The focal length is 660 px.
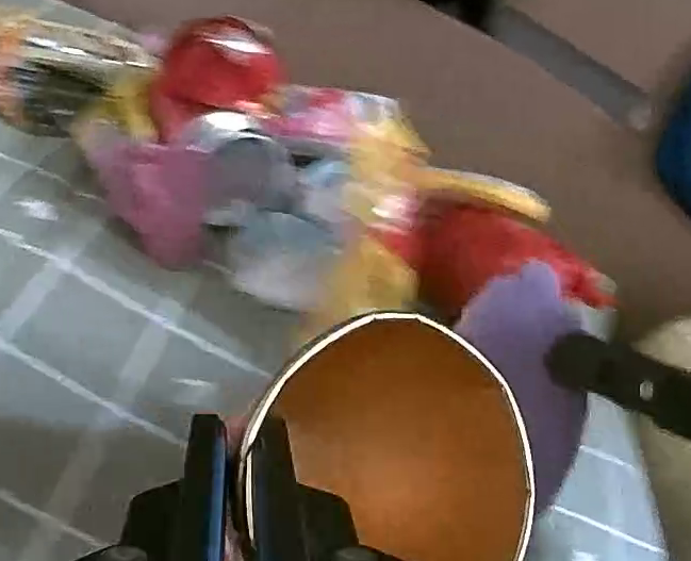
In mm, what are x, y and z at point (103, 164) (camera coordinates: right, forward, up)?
(-101, 261, 49)

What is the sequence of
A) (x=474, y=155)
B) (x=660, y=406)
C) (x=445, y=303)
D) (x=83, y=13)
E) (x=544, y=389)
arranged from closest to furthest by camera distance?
(x=660, y=406) → (x=544, y=389) → (x=445, y=303) → (x=83, y=13) → (x=474, y=155)

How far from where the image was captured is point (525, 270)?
0.242 meters

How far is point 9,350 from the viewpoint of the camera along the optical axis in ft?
0.645

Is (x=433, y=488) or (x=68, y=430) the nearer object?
(x=433, y=488)

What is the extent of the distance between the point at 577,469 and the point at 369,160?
0.645 ft

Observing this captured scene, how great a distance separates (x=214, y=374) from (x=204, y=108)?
0.118 meters

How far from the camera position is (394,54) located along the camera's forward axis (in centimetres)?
44.8

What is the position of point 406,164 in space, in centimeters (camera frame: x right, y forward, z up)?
(3.3, 34.4, 6.1)

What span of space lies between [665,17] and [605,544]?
1.152ft

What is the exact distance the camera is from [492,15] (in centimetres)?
44.4

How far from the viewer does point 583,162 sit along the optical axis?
0.479 m

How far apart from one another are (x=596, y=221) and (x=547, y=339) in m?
0.311

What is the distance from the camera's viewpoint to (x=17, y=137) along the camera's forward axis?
11.05 inches

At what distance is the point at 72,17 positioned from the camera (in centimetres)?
40.7

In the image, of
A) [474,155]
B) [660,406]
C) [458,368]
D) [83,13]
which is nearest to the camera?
[458,368]

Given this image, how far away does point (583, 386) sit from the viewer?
21.5 centimetres

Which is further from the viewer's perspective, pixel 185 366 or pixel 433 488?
pixel 185 366

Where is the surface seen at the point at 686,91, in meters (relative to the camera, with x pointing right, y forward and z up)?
(0.260, 0.429, 0.135)

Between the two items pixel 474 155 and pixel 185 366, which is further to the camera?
pixel 474 155

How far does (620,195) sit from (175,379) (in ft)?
1.311

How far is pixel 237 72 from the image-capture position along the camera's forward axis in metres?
0.304

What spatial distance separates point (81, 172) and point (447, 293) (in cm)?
18.5
